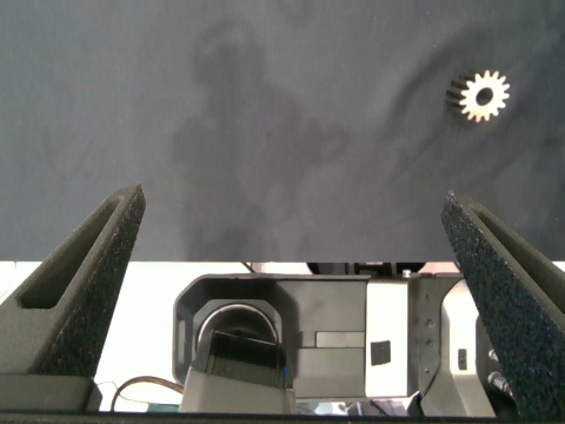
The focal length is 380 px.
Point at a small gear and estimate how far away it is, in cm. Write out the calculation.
Location: (477, 93)
Edges: (474, 73), (482, 118)
Size in the image = √((482 − 474)² + (118 − 73)²) = 46 px
Real size ≈ 3.9 cm
Depth = focal length × real size / size in the image = 380 × 3.9 / 46 = 32.2 cm
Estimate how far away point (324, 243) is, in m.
0.395
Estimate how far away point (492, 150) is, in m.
0.362
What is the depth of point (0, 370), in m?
0.064
